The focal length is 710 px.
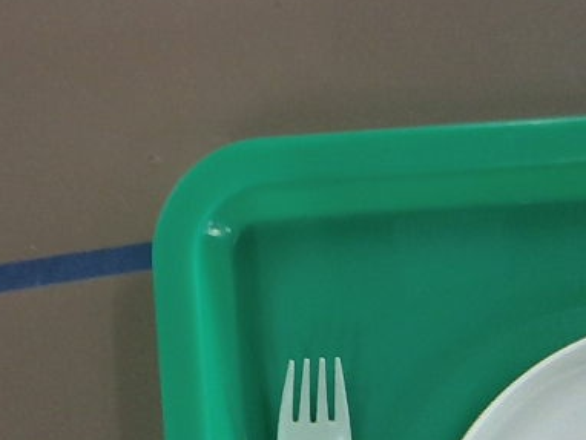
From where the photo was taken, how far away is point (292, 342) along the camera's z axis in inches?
9.87

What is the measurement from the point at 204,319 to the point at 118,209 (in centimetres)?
5.6

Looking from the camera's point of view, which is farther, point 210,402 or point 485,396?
point 485,396

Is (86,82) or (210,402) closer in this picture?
(210,402)

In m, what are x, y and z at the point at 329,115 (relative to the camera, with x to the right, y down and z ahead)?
(0.013, -0.037, 0.257)

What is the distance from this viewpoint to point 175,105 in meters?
0.253

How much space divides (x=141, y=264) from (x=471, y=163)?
0.116m

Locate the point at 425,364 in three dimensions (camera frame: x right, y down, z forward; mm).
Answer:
(45, 50, 255)

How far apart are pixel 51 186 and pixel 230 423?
0.338ft

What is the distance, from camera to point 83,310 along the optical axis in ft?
0.812

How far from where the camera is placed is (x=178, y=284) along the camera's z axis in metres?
0.219

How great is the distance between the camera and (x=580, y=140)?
0.230 m

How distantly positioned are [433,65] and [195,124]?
88 mm

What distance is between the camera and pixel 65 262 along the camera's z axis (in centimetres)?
24.7

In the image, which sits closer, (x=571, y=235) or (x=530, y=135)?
(x=530, y=135)

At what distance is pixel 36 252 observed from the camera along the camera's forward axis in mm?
246

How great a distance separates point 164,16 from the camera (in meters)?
0.253

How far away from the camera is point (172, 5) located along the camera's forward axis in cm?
25.3

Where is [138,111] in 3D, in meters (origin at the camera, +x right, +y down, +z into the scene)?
(-0.055, -0.039, 0.251)

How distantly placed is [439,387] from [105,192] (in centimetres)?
13.5

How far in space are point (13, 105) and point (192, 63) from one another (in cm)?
6.6
